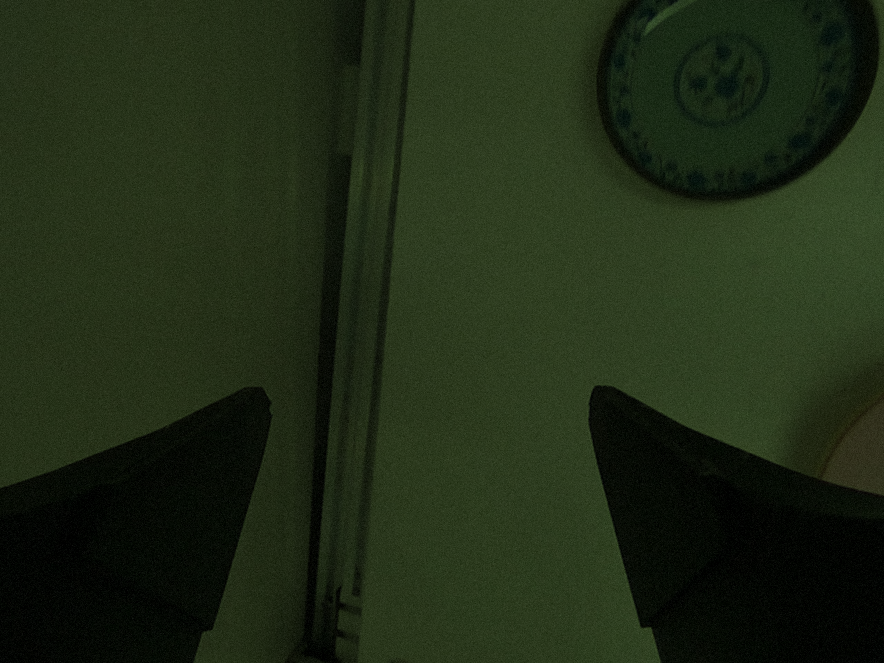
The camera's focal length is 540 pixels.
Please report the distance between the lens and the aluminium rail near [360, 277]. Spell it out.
forty-three centimetres
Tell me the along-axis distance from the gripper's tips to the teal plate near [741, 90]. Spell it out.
twenty-four centimetres
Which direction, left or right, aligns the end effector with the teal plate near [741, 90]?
right
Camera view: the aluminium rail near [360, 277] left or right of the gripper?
left
